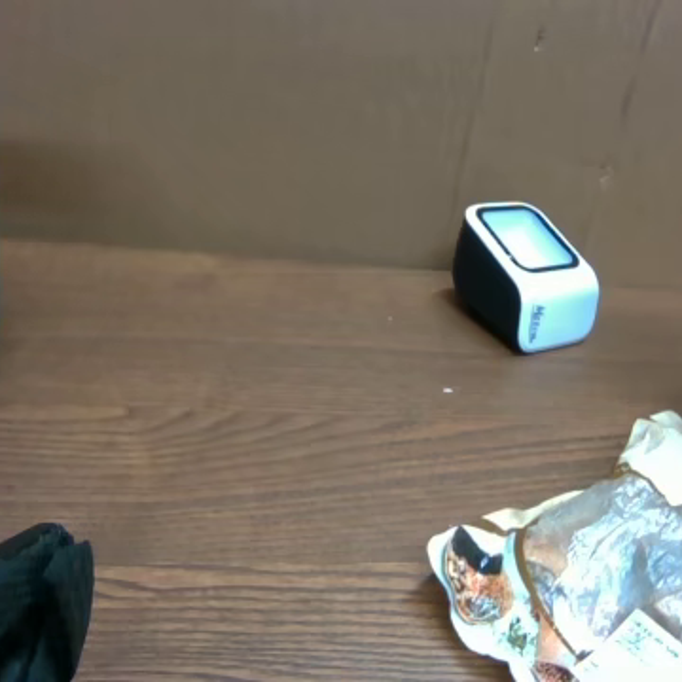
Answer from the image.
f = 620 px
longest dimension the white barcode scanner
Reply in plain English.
Around 5.7 inches, longest side.
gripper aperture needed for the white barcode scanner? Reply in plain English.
4.1 inches, roughly.
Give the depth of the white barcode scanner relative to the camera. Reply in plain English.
Its depth is about 19.4 inches.
